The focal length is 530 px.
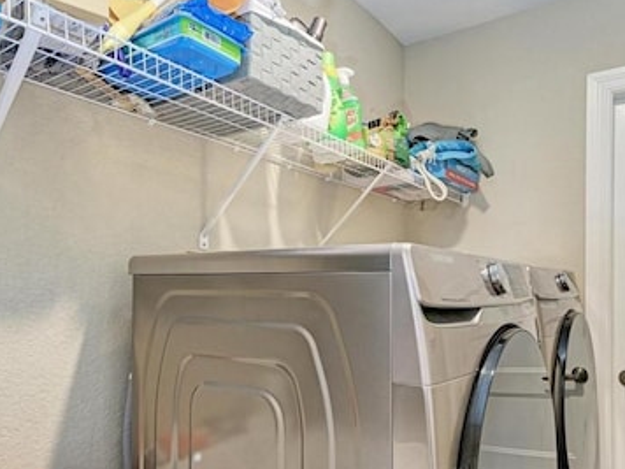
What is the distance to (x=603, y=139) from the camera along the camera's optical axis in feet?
7.41

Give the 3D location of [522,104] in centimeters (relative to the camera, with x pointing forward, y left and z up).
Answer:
(252, -101, 62)

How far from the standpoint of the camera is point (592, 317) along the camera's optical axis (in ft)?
7.21

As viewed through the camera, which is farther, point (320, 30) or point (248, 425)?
point (320, 30)

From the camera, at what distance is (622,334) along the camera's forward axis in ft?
7.09

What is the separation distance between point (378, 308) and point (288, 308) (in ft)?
0.65

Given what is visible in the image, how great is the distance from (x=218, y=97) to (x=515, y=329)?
34.7 inches

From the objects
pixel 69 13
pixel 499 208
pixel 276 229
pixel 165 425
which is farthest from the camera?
pixel 499 208

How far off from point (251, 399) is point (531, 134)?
2.00m

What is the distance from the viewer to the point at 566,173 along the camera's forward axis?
2346mm

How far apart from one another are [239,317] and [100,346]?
496 mm

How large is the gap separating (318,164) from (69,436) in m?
1.16

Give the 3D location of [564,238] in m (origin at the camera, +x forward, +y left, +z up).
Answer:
(2.33, -1.16, -0.02)

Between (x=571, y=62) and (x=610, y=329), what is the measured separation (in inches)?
48.1

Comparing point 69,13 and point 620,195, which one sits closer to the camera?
point 69,13

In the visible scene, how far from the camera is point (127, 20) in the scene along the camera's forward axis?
1154 millimetres

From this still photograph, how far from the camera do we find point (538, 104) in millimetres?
2469

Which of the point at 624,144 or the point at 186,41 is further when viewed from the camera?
the point at 624,144

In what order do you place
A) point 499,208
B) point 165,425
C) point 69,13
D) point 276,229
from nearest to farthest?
point 69,13 < point 165,425 < point 276,229 < point 499,208

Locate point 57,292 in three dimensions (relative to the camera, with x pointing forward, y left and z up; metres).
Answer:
(1.30, 0.60, -0.14)

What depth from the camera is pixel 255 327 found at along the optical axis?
1.06 m

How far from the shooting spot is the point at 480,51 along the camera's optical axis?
2680 millimetres

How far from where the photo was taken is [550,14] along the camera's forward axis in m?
2.49
